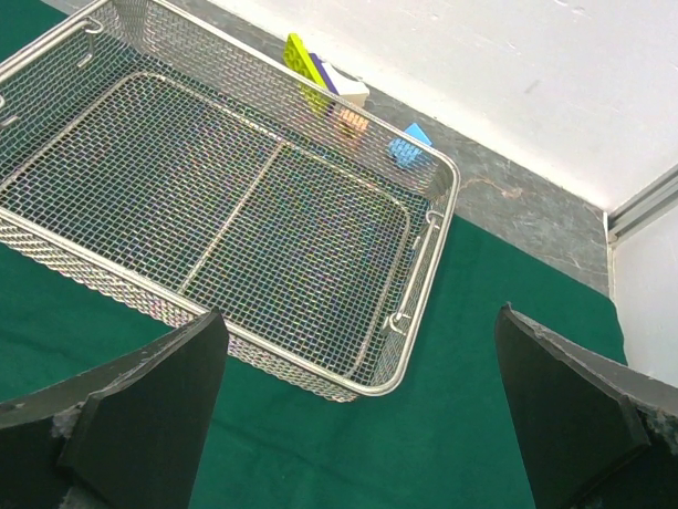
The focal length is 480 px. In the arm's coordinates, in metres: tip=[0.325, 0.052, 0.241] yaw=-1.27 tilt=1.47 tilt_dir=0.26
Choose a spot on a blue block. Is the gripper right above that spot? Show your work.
Blue block: at (404, 152)
Going straight down, the gripper lands at: (247, 458)
Offset right in the image ≈ 0.109 m
Offset up in the image ≈ 0.280 m
Image right, in the arm's axes = (cos(yaw), sin(yaw)) = (cos(-1.27), sin(-1.27)) = (0.296, -0.955)
Image up, in the arm's axes = (-sin(yaw), cos(yaw)) = (0.955, 0.296)
Move = offset right · image right + offset up · image up = 0.109 · (0.296, -0.955) + 0.280 · (0.955, 0.296) = (0.300, -0.021) m
Target = tip + move = (0.325, 0.052) + (0.300, -0.021) = (0.625, 0.031) m
Distance to move = √(0.300² + (-0.021)²) = 0.301 m
Lined up (within 0.02 m)? 0.301 ≥ 0.02, so no
